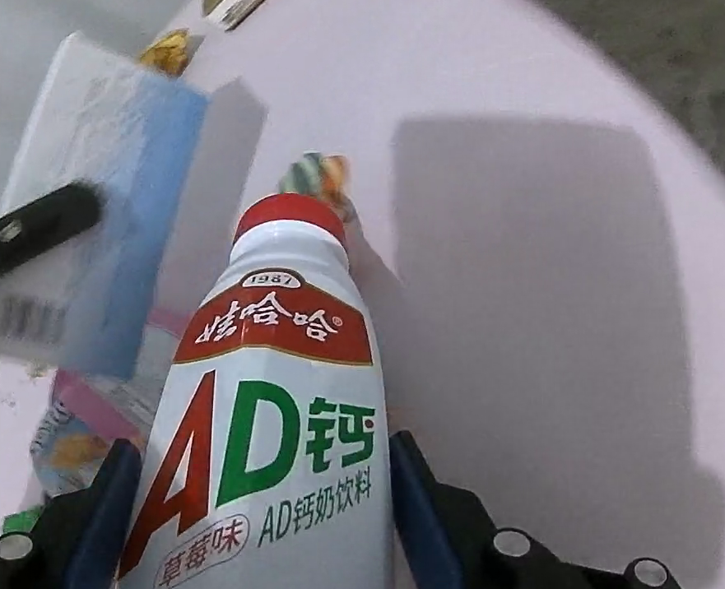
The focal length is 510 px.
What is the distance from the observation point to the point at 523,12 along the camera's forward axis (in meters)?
0.186

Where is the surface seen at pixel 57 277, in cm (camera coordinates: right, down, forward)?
(-10.8, -0.7, 15.9)

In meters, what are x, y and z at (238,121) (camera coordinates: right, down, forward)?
(-0.070, -0.104, 0.284)

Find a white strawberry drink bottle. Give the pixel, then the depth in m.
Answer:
(265, 504), 0.084 m

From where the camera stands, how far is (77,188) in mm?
155

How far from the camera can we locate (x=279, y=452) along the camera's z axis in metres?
0.091

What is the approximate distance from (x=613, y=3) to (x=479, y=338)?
0.821 metres

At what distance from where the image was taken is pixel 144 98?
0.578 ft

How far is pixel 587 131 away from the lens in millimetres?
154

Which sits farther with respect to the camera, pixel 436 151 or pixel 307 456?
pixel 436 151

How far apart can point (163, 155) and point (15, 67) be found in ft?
2.830

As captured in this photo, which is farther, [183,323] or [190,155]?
[183,323]

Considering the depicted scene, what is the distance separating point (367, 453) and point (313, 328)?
3.1 cm

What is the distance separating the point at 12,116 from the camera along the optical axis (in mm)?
796

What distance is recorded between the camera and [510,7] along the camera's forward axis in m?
0.190

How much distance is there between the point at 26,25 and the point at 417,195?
906mm

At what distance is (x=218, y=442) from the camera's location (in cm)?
9.1

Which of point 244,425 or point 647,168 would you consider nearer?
point 244,425
